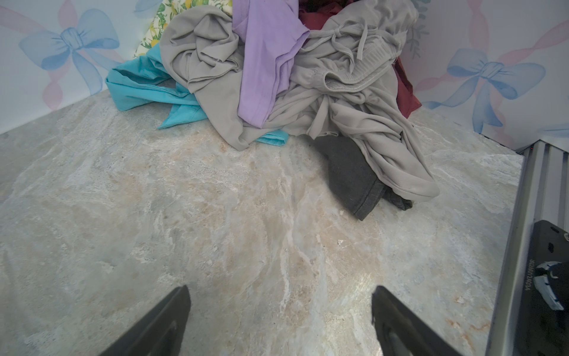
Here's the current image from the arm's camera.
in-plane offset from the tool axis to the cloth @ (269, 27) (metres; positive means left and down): [0.012, -0.154]
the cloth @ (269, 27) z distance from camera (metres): 0.333
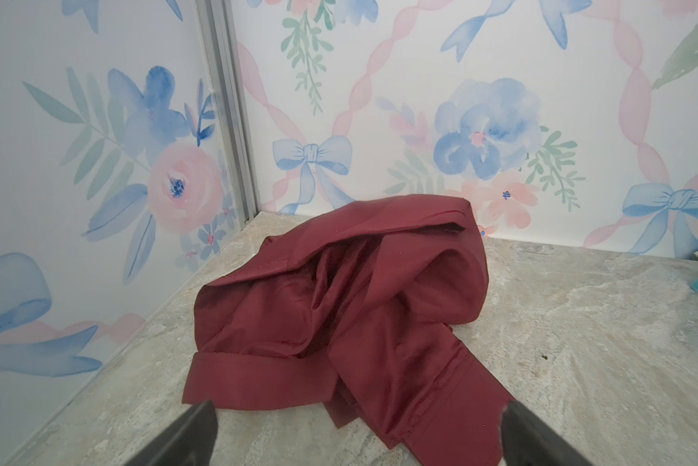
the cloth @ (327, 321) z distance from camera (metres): 0.243
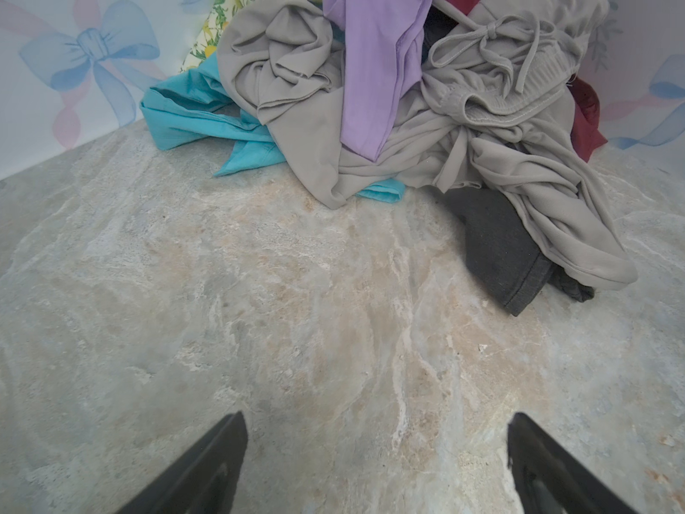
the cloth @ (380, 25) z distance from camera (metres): 0.316
